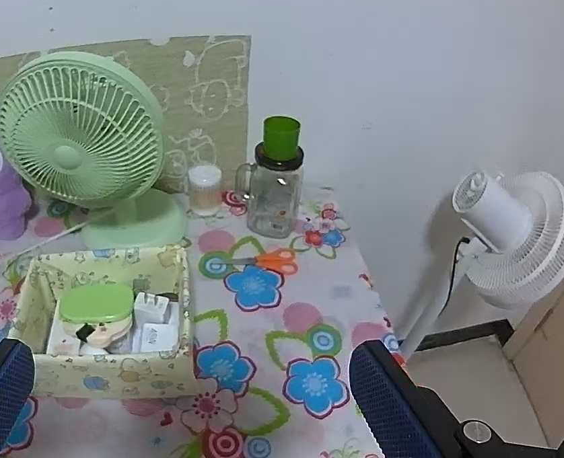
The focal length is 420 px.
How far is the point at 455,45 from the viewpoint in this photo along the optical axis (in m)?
0.663

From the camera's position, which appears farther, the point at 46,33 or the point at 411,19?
the point at 411,19

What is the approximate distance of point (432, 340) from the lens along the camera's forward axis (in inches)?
55.23

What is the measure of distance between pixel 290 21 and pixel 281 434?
22.29 inches

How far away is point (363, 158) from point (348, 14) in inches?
11.01

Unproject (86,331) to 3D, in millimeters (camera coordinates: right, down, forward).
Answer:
(-213, 116, 412)

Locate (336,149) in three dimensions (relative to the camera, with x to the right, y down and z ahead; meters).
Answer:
(0.103, -0.145, 0.756)

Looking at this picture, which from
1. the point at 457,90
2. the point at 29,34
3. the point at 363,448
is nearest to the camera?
the point at 363,448

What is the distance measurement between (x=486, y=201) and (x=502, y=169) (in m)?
0.265

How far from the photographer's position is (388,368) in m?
0.105

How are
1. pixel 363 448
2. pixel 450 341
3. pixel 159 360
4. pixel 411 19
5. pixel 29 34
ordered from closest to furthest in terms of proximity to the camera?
pixel 159 360
pixel 363 448
pixel 29 34
pixel 411 19
pixel 450 341

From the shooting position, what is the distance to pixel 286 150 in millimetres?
570

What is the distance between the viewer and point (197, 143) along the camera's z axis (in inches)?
27.01

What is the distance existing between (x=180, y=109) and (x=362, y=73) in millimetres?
314

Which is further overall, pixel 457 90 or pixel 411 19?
pixel 457 90

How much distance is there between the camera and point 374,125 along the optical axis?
0.739 m

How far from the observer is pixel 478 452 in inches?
2.83

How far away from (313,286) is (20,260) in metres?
0.457

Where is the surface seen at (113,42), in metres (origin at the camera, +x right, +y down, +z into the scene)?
(-0.240, -0.284, 0.537)

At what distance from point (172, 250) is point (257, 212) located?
189mm

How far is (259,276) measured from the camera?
59.7 centimetres

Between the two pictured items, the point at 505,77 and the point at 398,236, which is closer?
the point at 505,77

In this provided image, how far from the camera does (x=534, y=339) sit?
1.238m
